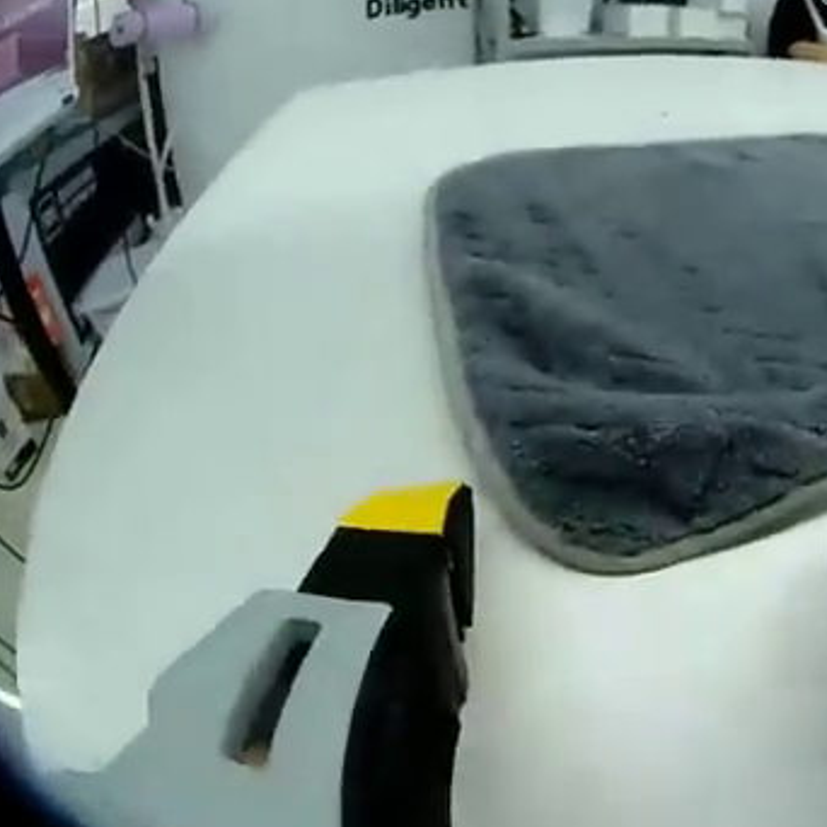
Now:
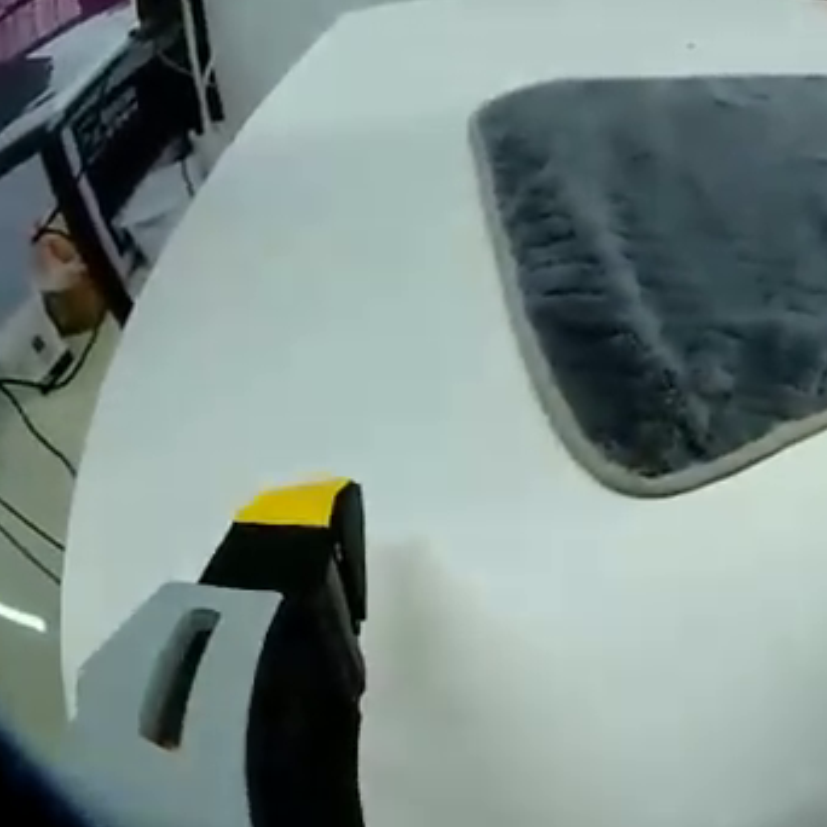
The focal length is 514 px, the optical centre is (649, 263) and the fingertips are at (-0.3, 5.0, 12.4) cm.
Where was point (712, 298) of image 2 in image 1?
[699, 372]
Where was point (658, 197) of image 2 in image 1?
[636, 270]
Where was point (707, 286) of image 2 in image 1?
[693, 360]
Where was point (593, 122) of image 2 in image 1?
[564, 193]
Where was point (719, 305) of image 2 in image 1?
[708, 379]
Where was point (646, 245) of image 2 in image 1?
[623, 322]
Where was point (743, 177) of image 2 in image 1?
[731, 243]
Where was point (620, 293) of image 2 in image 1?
[592, 375]
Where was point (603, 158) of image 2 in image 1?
[575, 231]
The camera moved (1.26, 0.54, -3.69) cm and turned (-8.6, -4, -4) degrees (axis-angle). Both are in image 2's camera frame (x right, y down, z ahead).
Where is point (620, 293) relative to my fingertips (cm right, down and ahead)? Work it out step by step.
Same point in image 1: (592, 375)
Lens distortion: small
Without the rotation = (592, 375) rotated by (8.6, 4, 4) degrees = (624, 293)
Shift in x = 624 - 620 = 4 px, too small to triangulate
Estimated depth ≈ 20.4 cm
Right of the camera = (x - centre x) * depth / focal length = (620 - 649) * 20.4 / 514 = -1.2 cm
Down from the camera = (y - centre y) * depth / focal length = (293 - 263) * 20.4 / 514 = 1.2 cm
Offset = (right, down, depth) - fingertips = (-1.2, 1.2, 20.4) - (-0.3, 5.0, 12.4) = (-0.9, -3.8, 8.0) cm
Would the fingertips close on that exact spot? no
